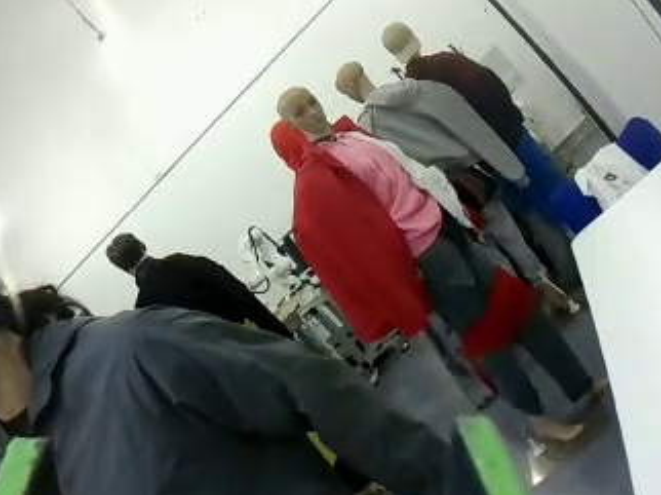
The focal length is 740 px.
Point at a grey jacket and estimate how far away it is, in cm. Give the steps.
Location: (423, 118)
Edge pixels: (377, 89), (523, 177)
Size in pixels = √((523 − 377)² + (177 − 89)²) = 170 px
Real size ≈ 82.6 cm
Distance = focal length × real size / size in pixels = 740 × 82.6 / 170 = 359.6 cm
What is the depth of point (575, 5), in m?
3.36
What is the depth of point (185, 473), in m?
0.82
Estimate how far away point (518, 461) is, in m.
2.67
